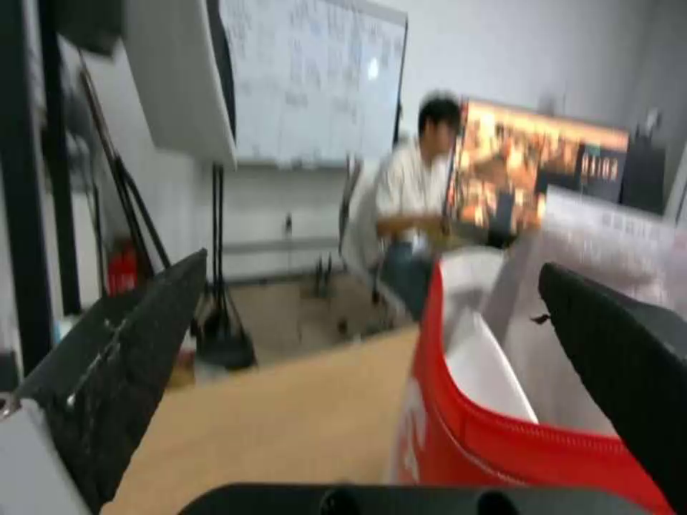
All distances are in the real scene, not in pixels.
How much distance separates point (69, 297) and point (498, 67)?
13.212ft

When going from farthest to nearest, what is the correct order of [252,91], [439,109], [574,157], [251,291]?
[251,291]
[252,91]
[439,109]
[574,157]

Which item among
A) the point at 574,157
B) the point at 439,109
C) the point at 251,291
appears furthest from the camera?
the point at 251,291

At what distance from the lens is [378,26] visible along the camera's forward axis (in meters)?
2.86

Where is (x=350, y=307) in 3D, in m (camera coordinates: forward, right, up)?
(3.070, 0.062, -0.327)

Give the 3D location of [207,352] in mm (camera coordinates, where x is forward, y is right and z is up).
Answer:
(1929, -759, -396)

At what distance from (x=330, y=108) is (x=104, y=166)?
1617 mm

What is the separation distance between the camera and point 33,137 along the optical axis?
51.1cm

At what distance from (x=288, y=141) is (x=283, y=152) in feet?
0.25

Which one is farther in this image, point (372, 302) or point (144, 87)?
point (372, 302)

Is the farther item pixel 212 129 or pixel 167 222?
pixel 167 222

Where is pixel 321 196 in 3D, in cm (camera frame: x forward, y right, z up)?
(312.3, -19.3, 41.8)

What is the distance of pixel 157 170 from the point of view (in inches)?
94.64

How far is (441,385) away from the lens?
185 millimetres

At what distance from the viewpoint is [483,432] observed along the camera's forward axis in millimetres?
166

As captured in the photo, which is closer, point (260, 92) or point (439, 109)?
point (439, 109)

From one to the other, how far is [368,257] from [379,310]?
37.88 inches

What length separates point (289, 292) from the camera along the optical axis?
124.05 inches

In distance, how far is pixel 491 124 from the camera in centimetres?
138.2

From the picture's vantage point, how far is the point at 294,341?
2.51m

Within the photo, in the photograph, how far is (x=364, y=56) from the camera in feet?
9.42

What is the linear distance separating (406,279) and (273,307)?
4.361 ft

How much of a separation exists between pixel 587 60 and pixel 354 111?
3454 millimetres
